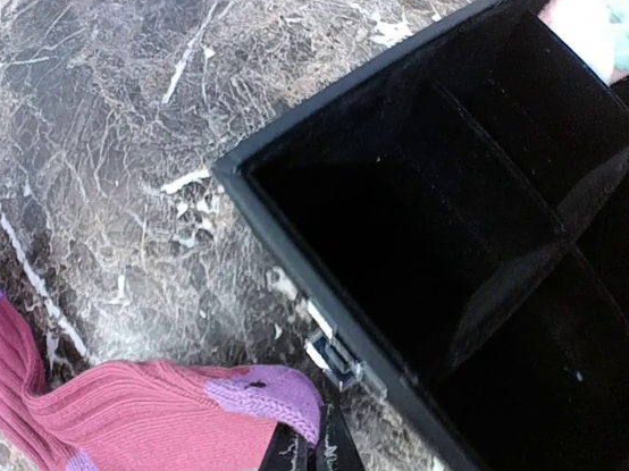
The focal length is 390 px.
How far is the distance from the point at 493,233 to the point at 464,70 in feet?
0.24

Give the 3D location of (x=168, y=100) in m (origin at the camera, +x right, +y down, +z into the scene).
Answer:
(-0.083, -0.076, 0.202)

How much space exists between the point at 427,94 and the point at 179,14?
18.0 centimetres

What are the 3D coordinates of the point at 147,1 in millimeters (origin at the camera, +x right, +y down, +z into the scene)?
(-120, -167, 226)

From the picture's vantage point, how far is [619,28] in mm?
119

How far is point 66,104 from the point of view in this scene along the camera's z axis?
0.672 feet

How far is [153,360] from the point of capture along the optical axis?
15.0 cm

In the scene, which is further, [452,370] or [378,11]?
[378,11]

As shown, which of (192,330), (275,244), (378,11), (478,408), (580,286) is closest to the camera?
(275,244)

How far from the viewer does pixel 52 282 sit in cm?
17.6

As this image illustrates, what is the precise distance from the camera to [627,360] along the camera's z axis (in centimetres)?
12.0

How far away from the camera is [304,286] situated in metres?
0.10

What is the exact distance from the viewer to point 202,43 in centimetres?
21.2

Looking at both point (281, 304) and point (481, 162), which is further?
point (281, 304)

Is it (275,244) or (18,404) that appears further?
(18,404)

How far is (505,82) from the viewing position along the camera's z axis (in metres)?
0.18

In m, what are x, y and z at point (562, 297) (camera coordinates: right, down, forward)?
(0.102, 0.026, 0.137)

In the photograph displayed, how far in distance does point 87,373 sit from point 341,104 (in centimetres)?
15.2

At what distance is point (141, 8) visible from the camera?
0.22 meters

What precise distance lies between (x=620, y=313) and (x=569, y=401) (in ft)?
0.20

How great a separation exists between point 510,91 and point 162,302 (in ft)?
0.69

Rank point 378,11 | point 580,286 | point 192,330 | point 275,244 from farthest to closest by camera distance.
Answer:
point 378,11 → point 192,330 → point 580,286 → point 275,244

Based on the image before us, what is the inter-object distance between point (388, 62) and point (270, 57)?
0.374 ft
